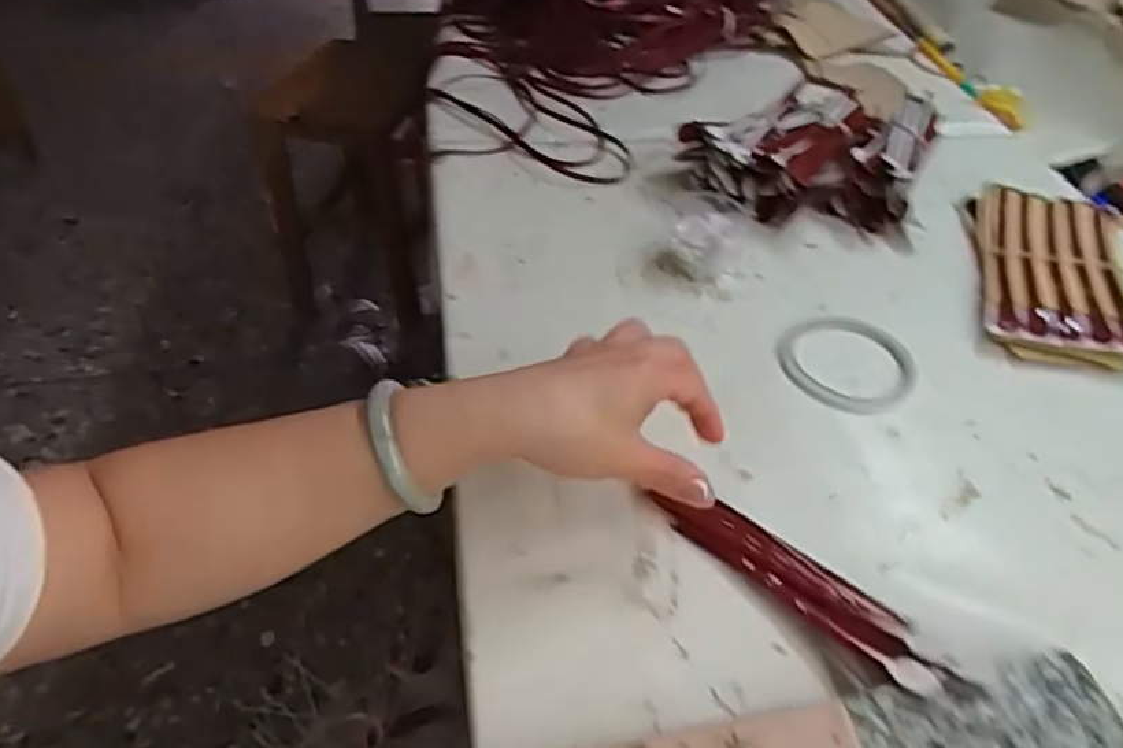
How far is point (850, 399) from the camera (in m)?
0.547
